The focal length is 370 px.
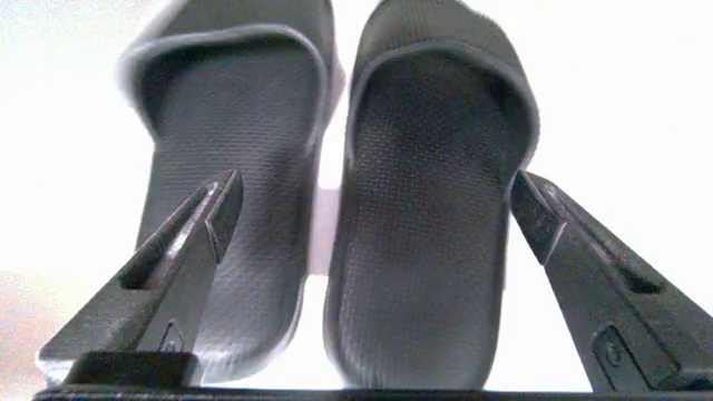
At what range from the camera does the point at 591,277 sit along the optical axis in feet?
0.29

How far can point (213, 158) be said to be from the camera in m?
0.15

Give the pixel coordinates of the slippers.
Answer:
[429, 189]

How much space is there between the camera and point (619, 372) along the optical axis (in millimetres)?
80

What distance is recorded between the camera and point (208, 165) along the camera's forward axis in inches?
6.02
